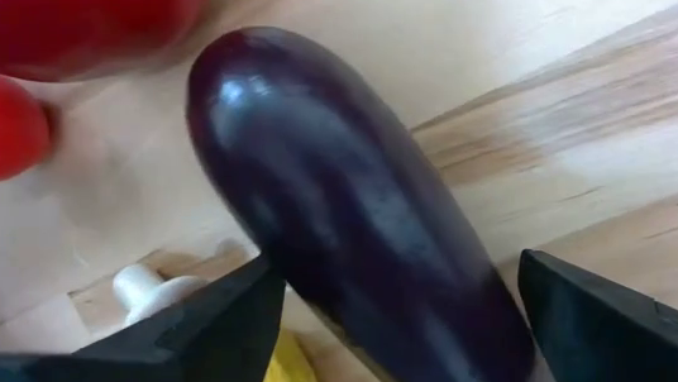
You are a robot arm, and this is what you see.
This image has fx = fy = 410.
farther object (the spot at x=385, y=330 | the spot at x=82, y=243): The spot at x=82, y=243
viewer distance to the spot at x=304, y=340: 135 mm
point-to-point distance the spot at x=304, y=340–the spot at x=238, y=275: 56 mm
